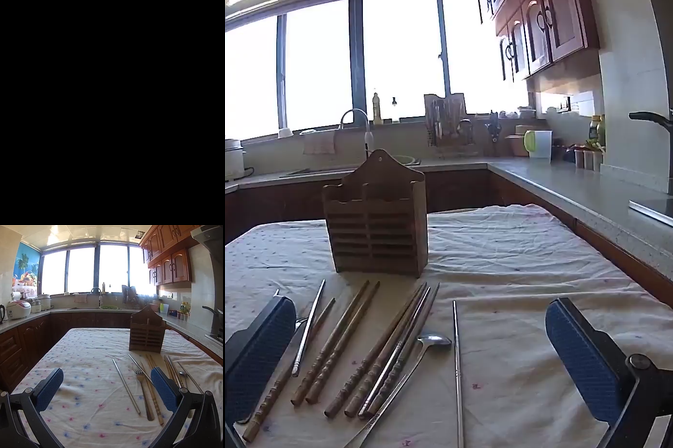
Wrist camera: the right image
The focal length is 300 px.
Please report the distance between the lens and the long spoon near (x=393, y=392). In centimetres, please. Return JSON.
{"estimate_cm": 21.8}
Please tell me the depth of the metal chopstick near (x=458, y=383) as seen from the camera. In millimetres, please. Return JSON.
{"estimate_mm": 229}
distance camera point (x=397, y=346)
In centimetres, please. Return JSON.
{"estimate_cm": 27.8}
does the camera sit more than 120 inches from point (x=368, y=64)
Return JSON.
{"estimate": false}
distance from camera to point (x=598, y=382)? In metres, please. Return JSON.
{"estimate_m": 0.069}
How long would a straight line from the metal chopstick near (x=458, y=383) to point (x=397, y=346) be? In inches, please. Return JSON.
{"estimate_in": 3.1}
